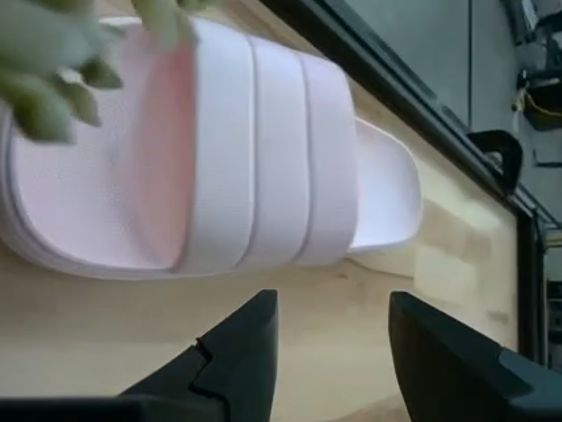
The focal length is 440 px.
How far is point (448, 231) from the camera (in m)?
0.432
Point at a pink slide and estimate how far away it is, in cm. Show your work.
Position in the image: (233, 176)
Opposite edges: (195, 46), (205, 275)
Apparent size = sqrt((205 - 195)**2 + (275 - 46)**2) = 229 px
Real size ~ 8.3 cm
Depth = focal length * real size / apparent size = 440 * 8.3 / 229 = 15.9 cm
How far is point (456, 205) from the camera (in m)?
0.451
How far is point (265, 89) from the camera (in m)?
0.168
